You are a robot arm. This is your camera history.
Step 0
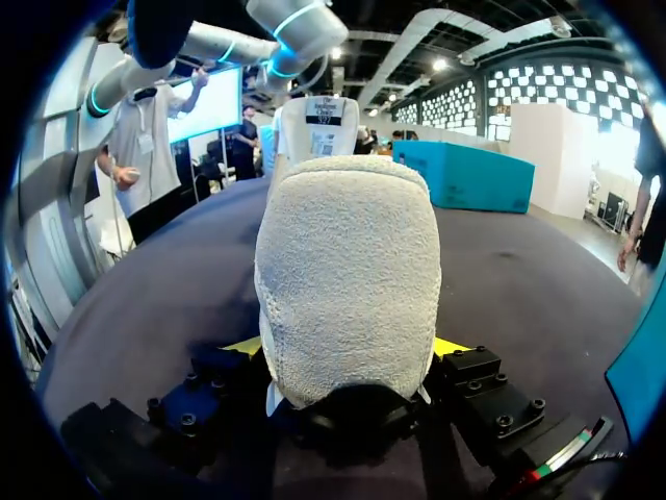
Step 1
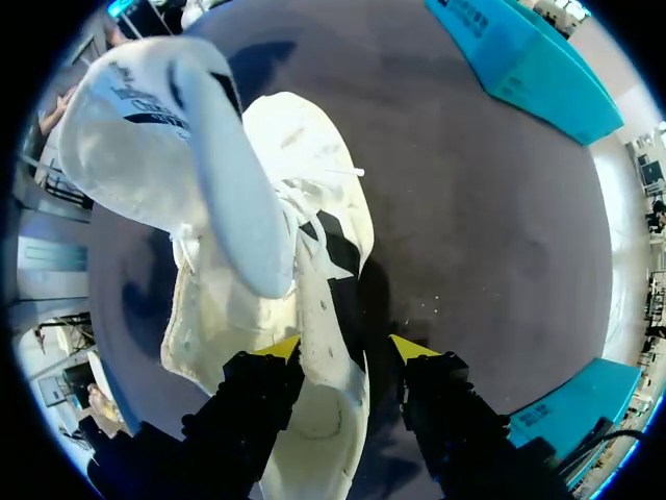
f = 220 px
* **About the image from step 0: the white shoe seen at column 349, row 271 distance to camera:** 7.1 cm
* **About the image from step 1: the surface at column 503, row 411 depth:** 16.2 cm
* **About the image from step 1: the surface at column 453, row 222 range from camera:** 17.5 cm
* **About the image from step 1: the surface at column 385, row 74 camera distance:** 18.6 cm
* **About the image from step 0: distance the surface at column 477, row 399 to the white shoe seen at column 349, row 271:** 6.4 cm
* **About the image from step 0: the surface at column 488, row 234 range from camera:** 30.7 cm
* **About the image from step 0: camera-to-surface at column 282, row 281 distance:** 7.3 cm
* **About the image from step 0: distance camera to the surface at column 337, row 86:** 552.1 cm
